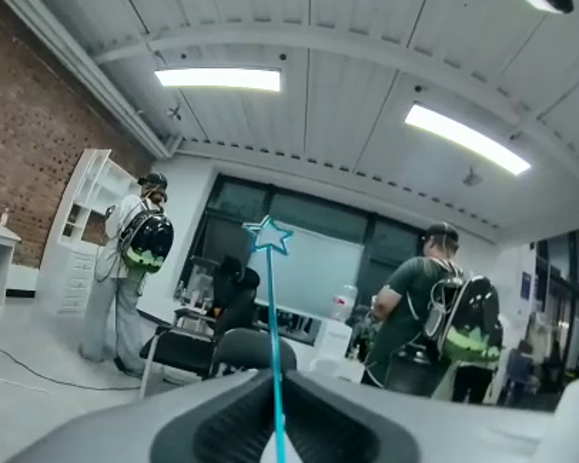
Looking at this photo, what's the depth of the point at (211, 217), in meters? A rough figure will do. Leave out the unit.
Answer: 3.39
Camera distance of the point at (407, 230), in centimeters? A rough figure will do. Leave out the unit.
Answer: 331
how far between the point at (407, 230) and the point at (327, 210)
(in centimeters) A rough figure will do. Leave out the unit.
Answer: 134
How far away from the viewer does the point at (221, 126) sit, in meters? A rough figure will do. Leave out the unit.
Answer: 2.80
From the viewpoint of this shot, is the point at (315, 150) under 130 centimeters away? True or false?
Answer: False
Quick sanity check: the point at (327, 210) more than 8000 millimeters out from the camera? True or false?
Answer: False
